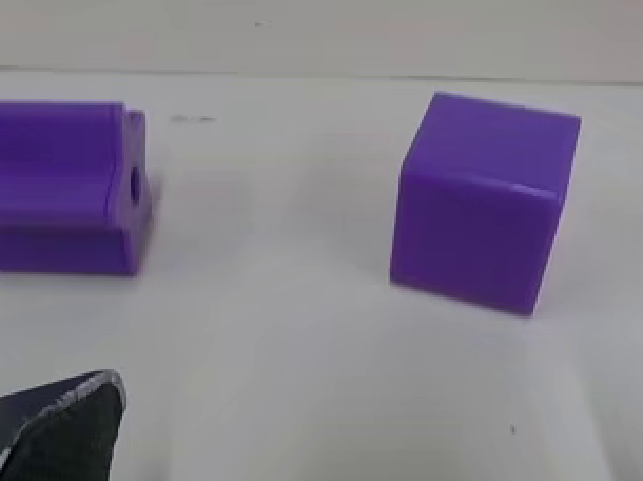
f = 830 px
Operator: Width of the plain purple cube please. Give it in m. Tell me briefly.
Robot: 0.031 meters, roughly.
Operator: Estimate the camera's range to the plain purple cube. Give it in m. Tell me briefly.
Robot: Depth: 0.157 meters.
